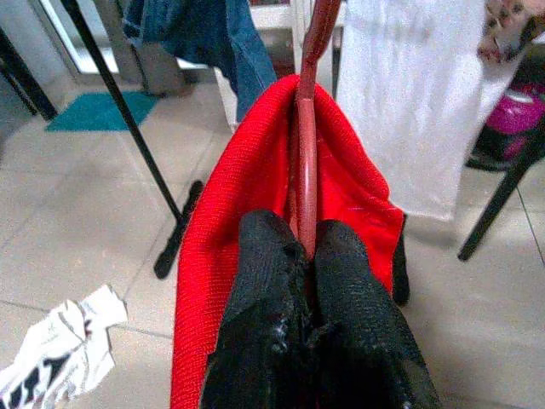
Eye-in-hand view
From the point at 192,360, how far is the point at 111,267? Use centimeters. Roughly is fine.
105 centimeters

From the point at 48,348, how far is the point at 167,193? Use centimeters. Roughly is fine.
47 centimeters

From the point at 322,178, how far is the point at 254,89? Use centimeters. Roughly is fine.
43 centimeters

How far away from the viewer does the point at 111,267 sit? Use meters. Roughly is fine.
1.02 meters

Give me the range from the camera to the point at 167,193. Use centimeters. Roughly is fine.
97 centimeters

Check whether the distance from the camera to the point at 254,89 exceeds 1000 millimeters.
Nope

